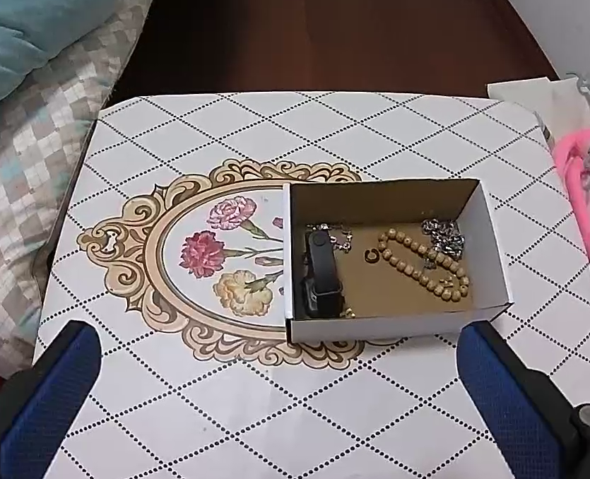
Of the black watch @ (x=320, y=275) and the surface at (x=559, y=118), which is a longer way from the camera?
The surface at (x=559, y=118)
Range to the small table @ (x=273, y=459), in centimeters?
Roughly 32.9cm
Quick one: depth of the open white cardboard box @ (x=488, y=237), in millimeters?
Roughly 357mm
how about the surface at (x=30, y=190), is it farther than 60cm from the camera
No
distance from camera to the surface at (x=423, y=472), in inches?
Roughly 12.6in
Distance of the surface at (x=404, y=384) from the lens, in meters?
Roughly 0.358m
